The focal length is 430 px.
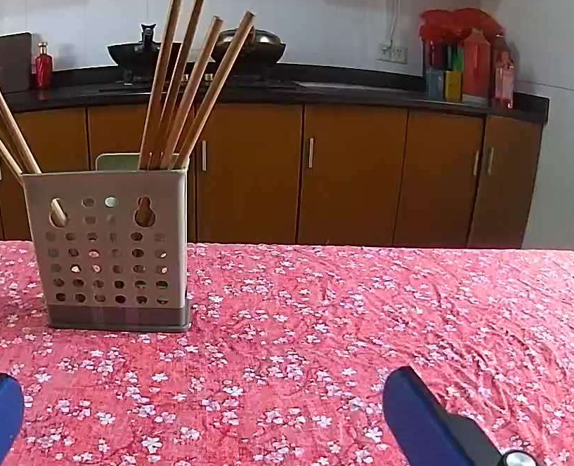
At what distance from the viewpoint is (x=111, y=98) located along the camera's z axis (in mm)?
1351

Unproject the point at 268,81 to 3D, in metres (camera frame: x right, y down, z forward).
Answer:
(-0.058, -0.610, 1.683)

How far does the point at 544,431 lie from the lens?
0.879ft

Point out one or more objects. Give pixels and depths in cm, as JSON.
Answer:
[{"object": "red tablecloth", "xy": [276, 426], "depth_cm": 27.2}]

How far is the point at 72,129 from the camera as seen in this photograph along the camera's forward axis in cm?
135.4

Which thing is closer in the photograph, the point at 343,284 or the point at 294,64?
the point at 343,284

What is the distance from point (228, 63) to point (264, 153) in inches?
49.67

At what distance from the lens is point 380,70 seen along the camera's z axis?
2081 millimetres

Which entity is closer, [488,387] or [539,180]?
[488,387]

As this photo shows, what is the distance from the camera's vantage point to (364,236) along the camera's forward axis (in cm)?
175.0

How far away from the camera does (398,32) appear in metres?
2.028

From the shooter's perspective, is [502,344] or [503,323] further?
[503,323]

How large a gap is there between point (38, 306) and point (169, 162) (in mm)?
208

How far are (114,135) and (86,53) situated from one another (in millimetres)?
697

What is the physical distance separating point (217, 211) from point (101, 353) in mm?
1279

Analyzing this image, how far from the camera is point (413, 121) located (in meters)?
1.605

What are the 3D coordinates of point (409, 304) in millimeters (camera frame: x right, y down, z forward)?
(132, 73, 446)

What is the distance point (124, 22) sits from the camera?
1.744m
